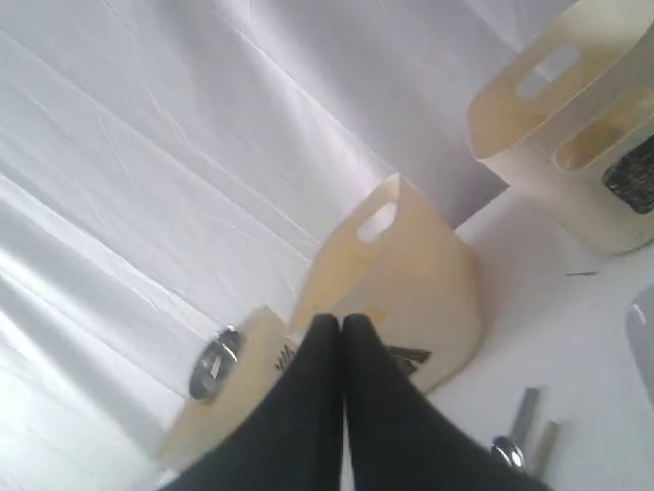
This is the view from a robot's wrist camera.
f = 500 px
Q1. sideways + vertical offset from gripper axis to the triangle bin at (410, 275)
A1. The sideways and vertical offset from the gripper's axis to the triangle bin at (410, 275) is 3.6 inches right and 6.3 inches down.

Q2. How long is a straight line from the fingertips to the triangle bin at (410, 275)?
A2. The Euclidean distance from the gripper fingertips to the triangle bin at (410, 275) is 16.1 inches.

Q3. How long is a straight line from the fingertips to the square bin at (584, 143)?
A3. The Euclidean distance from the gripper fingertips to the square bin at (584, 143) is 13.1 inches.

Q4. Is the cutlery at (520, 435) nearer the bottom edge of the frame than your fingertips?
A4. Yes.

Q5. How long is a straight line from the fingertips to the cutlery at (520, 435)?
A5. The Euclidean distance from the gripper fingertips to the cutlery at (520, 435) is 14.0 inches.

